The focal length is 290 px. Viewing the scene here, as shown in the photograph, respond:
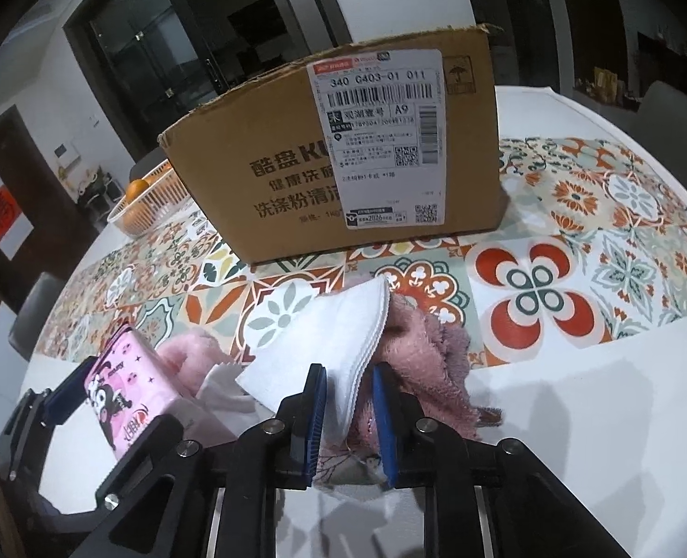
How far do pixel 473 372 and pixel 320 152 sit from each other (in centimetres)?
15.8

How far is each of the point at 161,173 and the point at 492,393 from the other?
701 millimetres

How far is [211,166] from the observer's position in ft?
0.582

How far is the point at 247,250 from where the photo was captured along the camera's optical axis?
24.4 cm

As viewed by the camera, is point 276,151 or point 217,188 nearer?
point 276,151

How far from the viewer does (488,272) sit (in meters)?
0.179

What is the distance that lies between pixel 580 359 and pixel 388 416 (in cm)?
13.0

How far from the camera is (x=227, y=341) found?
0.212 meters

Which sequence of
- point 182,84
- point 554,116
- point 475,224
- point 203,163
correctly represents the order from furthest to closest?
point 182,84
point 554,116
point 475,224
point 203,163

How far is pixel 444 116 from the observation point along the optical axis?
13.8 centimetres

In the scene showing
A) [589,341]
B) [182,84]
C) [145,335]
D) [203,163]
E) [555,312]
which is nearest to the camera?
[589,341]

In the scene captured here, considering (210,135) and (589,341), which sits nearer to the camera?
(589,341)

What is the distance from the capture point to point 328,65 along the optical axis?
0.402 ft

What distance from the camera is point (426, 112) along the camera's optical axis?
0.138m

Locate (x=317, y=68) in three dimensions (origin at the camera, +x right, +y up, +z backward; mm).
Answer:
(-14, 115, -124)

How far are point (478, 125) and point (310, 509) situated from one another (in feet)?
0.774

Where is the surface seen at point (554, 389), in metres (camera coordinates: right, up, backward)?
(0.114, -0.058, -0.115)

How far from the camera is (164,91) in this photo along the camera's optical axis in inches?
47.29

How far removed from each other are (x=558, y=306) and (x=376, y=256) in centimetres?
13.9

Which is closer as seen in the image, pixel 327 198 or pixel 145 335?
pixel 327 198

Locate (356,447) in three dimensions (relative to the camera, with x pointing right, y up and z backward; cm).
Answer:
(0.5, -7.4, -11.1)

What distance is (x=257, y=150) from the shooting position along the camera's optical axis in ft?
0.550

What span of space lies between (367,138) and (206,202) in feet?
0.438
